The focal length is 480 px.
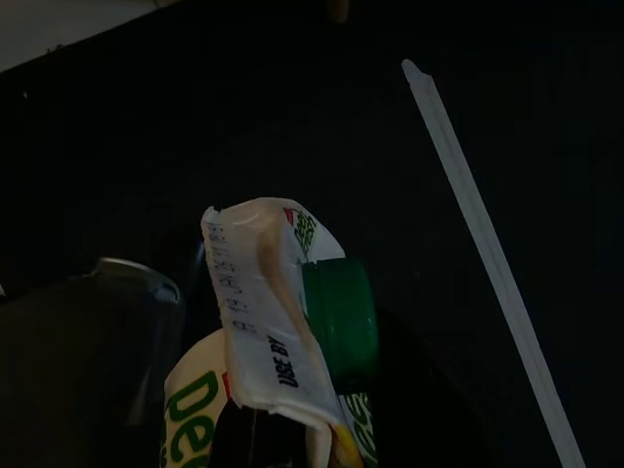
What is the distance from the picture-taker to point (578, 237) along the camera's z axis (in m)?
0.70

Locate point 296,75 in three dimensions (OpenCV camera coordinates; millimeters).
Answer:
(-21, -221, 655)

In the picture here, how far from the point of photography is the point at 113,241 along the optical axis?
644mm

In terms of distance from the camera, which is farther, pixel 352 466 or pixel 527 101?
pixel 527 101

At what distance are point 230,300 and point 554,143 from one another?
2.377 ft

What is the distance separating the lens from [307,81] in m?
0.66

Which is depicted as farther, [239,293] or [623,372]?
[623,372]

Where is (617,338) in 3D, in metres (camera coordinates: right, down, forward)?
(0.454, 0.155, 0.706)

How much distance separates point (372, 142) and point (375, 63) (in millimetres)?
109

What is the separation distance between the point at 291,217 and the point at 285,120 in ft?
1.85

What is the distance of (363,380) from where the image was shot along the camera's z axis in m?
0.08

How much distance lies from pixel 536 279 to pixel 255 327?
707mm

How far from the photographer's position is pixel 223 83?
645 millimetres

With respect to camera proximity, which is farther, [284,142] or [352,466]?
[284,142]

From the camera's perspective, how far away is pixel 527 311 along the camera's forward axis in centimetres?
69.3

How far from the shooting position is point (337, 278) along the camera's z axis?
0.284 ft

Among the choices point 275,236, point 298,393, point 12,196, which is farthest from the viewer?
point 12,196

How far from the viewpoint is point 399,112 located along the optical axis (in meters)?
0.67

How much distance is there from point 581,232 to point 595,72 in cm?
23.1

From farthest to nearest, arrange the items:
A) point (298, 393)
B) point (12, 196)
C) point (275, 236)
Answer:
point (12, 196) → point (275, 236) → point (298, 393)

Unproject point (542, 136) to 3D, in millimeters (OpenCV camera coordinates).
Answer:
(332, -140, 686)

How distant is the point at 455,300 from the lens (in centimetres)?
68.5

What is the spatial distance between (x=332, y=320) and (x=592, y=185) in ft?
2.44
